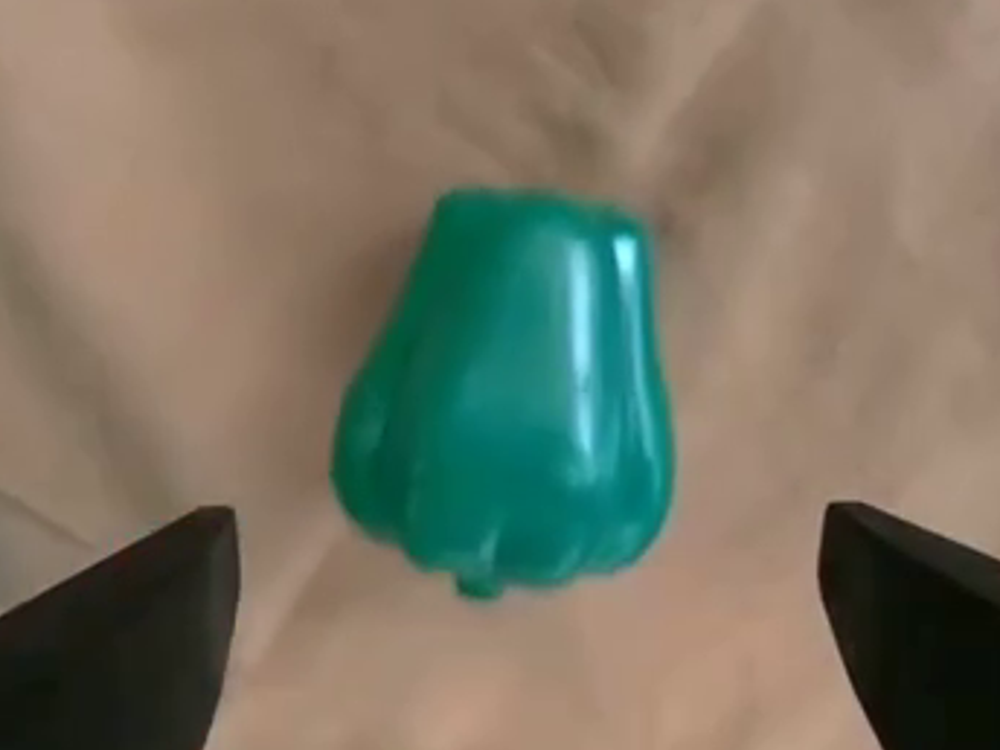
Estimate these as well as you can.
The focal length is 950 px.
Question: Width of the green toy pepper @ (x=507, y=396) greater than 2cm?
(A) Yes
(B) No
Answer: (A)

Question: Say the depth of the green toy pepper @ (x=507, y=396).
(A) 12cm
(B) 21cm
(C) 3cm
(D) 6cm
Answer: (A)

